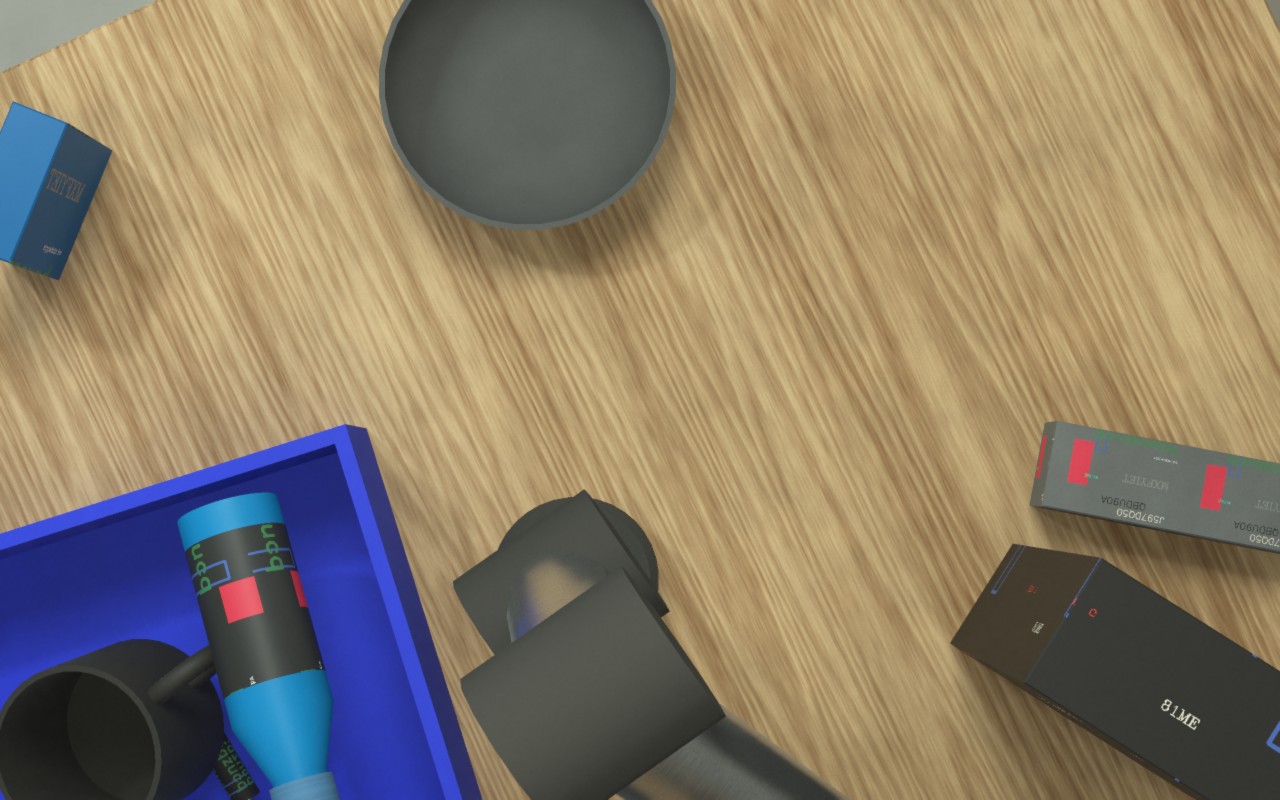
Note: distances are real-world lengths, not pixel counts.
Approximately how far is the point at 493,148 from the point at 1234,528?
0.417 m

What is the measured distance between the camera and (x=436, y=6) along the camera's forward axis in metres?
1.081

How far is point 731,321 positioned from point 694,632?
0.160 m

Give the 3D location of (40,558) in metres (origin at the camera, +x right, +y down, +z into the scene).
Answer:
(-0.306, 0.081, 1.091)

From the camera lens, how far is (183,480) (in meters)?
1.020

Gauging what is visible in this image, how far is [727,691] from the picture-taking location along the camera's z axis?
1.089m

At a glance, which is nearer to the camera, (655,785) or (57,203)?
(655,785)

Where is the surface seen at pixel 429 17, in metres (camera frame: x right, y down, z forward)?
(-0.106, -0.193, 1.082)

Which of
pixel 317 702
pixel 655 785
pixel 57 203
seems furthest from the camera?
pixel 57 203

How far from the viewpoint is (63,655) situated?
1.089 metres

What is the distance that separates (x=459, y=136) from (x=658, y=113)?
10.5cm

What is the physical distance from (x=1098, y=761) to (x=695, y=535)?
234 mm

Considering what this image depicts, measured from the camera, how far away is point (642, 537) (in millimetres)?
1059

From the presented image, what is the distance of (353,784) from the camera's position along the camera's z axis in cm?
108.5

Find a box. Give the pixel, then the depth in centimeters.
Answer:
(1131, 671), 86.8 centimeters

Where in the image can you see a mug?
(106, 730)

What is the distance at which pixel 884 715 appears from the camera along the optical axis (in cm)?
108.7

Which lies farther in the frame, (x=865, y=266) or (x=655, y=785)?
(x=865, y=266)

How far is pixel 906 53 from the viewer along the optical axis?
3.612 ft
